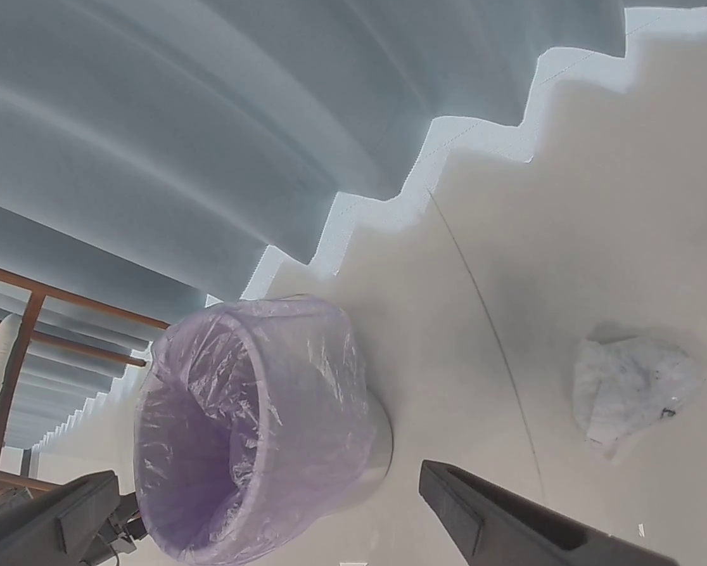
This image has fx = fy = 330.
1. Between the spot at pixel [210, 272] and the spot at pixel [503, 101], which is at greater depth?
The spot at pixel [210, 272]
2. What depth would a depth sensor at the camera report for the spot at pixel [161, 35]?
290 mm
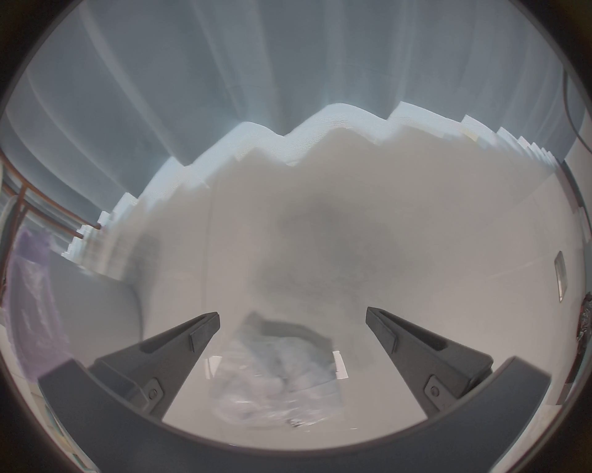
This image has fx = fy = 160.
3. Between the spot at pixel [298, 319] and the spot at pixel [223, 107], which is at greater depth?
The spot at pixel [223, 107]
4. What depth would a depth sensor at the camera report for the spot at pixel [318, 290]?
174 mm
